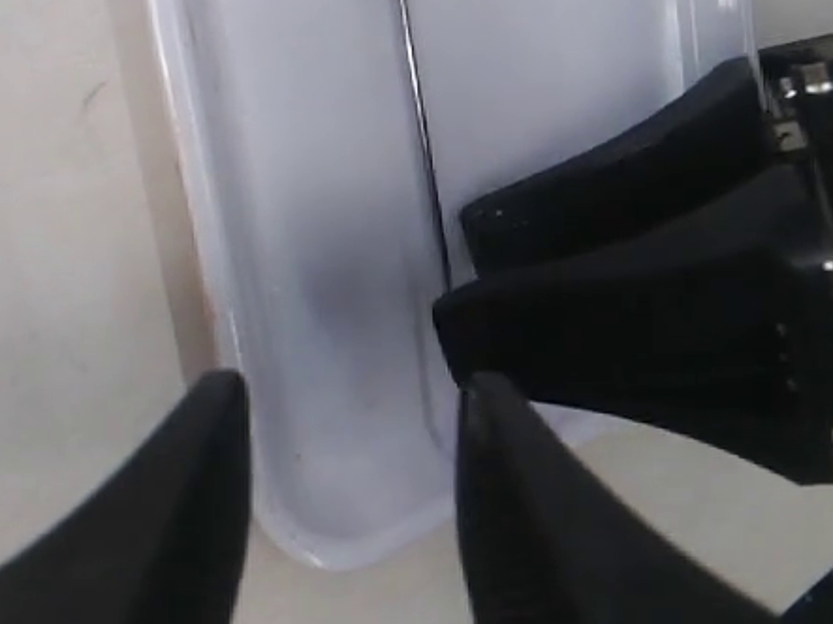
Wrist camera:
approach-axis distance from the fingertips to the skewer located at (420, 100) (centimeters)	11.6
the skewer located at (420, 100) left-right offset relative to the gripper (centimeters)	right: 1.6
